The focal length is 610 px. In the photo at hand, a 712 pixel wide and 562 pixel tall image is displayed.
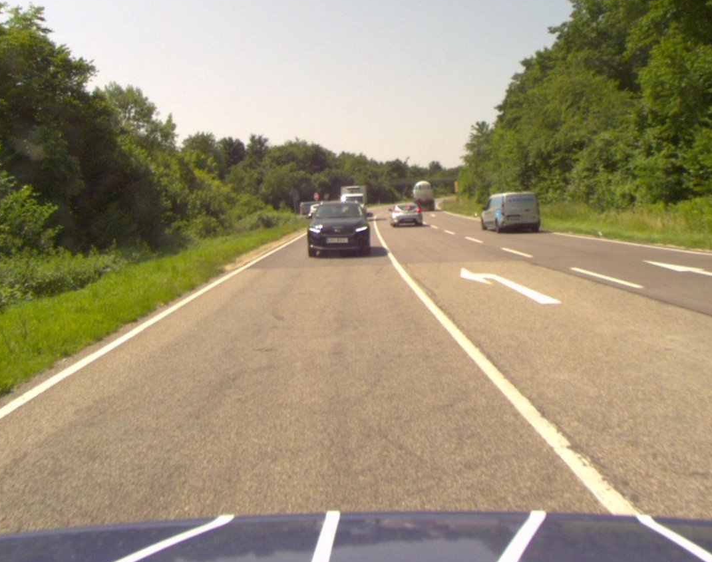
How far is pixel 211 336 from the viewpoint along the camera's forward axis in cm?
810

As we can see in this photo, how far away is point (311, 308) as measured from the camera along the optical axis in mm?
9788

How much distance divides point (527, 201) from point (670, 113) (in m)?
6.10

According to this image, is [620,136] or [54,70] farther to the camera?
[620,136]

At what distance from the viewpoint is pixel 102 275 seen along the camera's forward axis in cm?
1491

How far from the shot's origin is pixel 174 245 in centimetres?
2705

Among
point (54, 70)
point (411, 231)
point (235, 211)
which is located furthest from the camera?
point (235, 211)

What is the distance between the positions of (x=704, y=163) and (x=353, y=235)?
1293 centimetres

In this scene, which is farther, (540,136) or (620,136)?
(540,136)

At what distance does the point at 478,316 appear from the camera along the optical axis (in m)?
8.77

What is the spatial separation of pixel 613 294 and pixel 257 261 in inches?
450

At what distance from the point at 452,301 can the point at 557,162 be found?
3338 centimetres

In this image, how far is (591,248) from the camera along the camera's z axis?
1876 centimetres

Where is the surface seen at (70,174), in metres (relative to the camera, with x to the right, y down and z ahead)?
(-8.89, -3.30, 18.16)

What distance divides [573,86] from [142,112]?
30230 millimetres

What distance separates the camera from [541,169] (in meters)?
45.4

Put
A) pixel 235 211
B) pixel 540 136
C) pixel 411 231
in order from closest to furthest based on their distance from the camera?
pixel 411 231 < pixel 540 136 < pixel 235 211

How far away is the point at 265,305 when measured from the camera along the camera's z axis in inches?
410

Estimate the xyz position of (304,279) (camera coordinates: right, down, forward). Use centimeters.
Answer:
(-121, -8, 1379)

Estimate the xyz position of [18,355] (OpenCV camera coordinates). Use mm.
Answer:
(-3833, 824, 6859)

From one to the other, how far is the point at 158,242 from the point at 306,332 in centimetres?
1885

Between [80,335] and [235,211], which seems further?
[235,211]

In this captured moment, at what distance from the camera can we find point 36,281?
11861 millimetres
